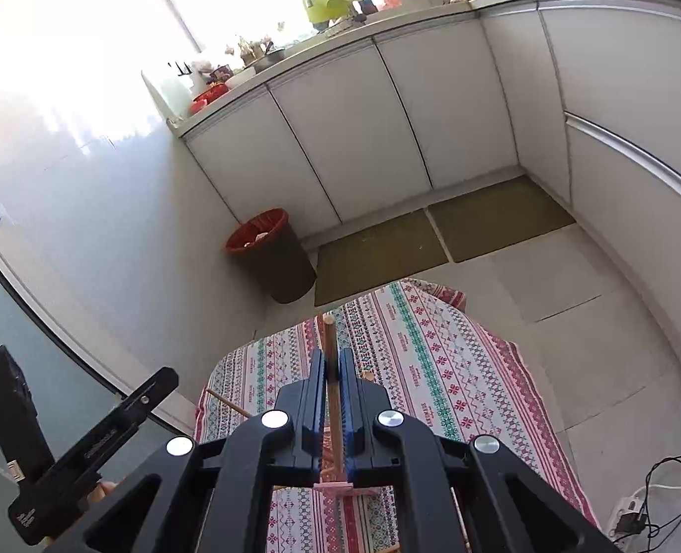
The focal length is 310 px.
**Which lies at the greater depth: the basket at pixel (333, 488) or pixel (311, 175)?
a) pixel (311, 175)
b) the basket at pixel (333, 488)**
a

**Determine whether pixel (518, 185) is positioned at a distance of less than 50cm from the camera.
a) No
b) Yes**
a

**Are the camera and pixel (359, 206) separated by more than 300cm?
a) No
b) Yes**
a

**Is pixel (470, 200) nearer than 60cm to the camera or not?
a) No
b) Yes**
a

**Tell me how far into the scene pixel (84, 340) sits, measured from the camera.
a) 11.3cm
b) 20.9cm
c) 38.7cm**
c

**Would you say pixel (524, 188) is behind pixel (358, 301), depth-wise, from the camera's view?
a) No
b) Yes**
b

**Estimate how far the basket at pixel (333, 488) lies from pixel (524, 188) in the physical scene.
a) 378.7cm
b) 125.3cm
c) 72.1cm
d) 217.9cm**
b

